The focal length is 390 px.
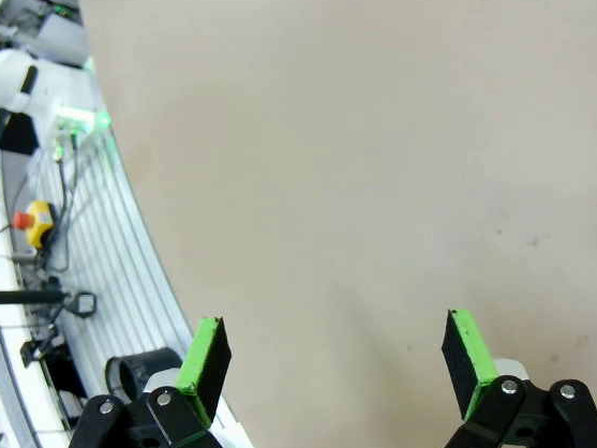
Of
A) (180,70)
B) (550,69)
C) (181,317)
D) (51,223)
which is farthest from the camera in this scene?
(51,223)

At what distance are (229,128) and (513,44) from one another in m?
0.262

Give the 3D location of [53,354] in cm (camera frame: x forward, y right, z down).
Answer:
(69.2, -53.3, 27.9)

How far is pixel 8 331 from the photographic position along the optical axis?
0.702 meters

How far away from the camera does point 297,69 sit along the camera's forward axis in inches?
13.05

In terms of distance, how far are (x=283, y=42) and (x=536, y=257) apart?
0.937ft

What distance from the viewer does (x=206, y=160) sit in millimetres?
372

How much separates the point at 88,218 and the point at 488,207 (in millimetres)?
719

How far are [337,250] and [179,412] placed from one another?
222 mm

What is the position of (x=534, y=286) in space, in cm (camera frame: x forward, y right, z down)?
(22.7, 15.8, 4.2)

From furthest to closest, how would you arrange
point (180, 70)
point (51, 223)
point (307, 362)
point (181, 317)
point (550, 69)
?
point (51, 223) → point (181, 317) → point (180, 70) → point (307, 362) → point (550, 69)

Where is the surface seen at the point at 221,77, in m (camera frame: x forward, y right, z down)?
(0.375, -0.080, -0.149)

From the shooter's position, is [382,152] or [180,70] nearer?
[382,152]

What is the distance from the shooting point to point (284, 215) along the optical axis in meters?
0.324

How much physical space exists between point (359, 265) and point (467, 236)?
0.273ft

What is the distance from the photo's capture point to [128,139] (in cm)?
44.2

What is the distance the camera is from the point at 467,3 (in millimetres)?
261

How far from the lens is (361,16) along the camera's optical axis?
305mm

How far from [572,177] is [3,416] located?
47.88 inches

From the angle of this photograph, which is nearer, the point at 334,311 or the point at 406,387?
the point at 406,387

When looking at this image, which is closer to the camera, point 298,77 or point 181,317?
point 298,77

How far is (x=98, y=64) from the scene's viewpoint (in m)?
0.507

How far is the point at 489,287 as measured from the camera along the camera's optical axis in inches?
9.54
